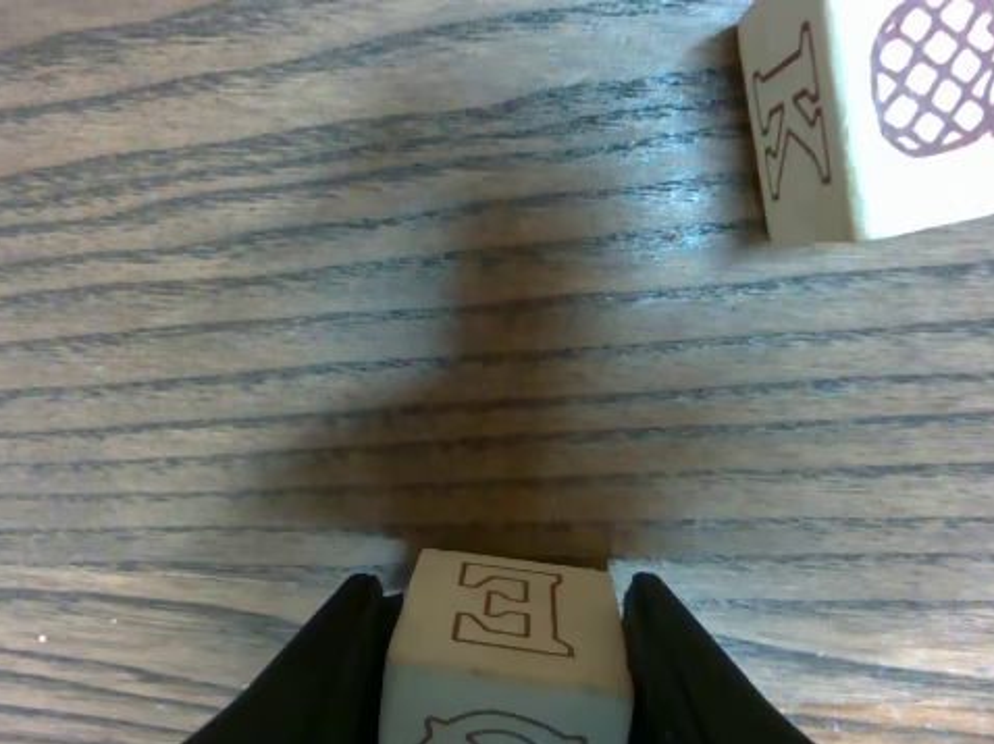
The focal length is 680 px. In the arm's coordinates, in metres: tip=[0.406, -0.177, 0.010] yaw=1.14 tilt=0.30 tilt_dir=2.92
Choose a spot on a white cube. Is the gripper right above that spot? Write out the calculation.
White cube: pixel (508, 672)
Going straight down, the gripper lands at: (476, 614)
Error right in the picture ≈ 0.004 m
Error up in the picture ≈ 0.003 m
Picture right, in the arm's axes = (cos(yaw), sin(yaw)) = (cos(1.14), sin(1.14)) = (0.418, 0.909)
Picture up, in the arm's axes = (-sin(yaw), cos(yaw)) = (-0.909, 0.418)
Move = error right × picture right + error up × picture up = 0.004 × (0.418, 0.909) + 0.003 × (-0.909, 0.418) = (-0.001, 0.005) m
Goal = tip + move = (0.406, -0.177) + (-0.001, 0.005) = (0.405, -0.172) m
Distance to move = √((-0.001)² + 0.005²) = 0.005 m
Lined up (within 0.02 m)? 0.005 < 0.02, so yes
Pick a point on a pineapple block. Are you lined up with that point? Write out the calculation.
Pineapple block: pixel (951, 111)
Going straight down, the gripper lands at: (476, 614)
Error right in the picture ≈ 0.046 m
Error up in the picture ≈ 0.064 m
Picture right, in the arm's axes = (cos(yaw), sin(yaw)) = (cos(1.14), sin(1.14)) = (0.418, 0.909)
Picture up, in the arm's axes = (-sin(yaw), cos(yaw)) = (-0.909, 0.418)
Move = error right × picture right + error up × picture up = 0.046 × (0.418, 0.909) + 0.064 × (-0.909, 0.418) = (-0.039, 0.069) m
Goal = tip + move = (0.406, -0.177) + (-0.039, 0.069) = (0.367, -0.108) m
Distance to move = √((-0.039)² + 0.069²) = 0.079 m
Lined up (within 0.02 m)? 0.079 ≥ 0.02, so no
